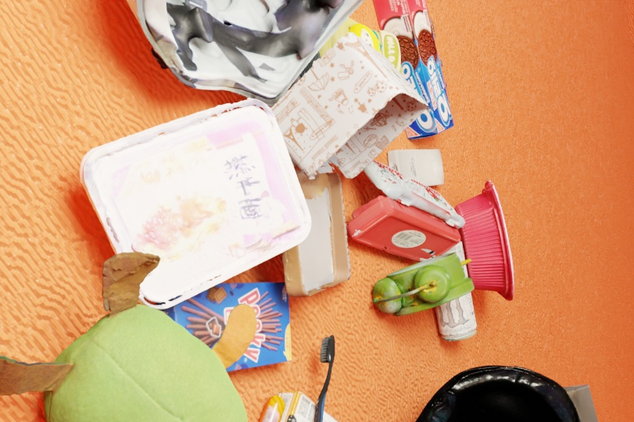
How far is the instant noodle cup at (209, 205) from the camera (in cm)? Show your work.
Edges: (106, 234), (289, 152)
True size parallel to the image plane ≈ 17.2 cm
Size in the image = sqrt((289 - 106)^2 + (234 - 152)^2) = 201 px
Focal length ≈ 720 px
Distance = focal length * true size / size in the image = 720 * 17.2 / 201 = 61.6 cm
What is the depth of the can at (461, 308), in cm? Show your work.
Edges: (447, 251), (461, 339)
True size parallel to the image plane ≈ 13.6 cm
Size in the image = sqrt((461 - 447)^2 + (339 - 251)^2) = 89 px
Distance = focal length * true size / size in the image = 720 * 13.6 / 89 = 110.0 cm
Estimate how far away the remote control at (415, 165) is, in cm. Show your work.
Edges: (388, 165), (443, 165)
True size parallel to the image plane ≈ 8.0 cm
Size in the image = 443 - 388 = 55 px
Distance = focal length * true size / size in the image = 720 * 8.0 / 55 = 104.7 cm
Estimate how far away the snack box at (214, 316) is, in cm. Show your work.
Edges: (165, 312), (289, 312)
True size parallel to the image plane ≈ 12.1 cm
Size in the image = 289 - 165 = 124 px
Distance = focal length * true size / size in the image = 720 * 12.1 / 124 = 70.3 cm
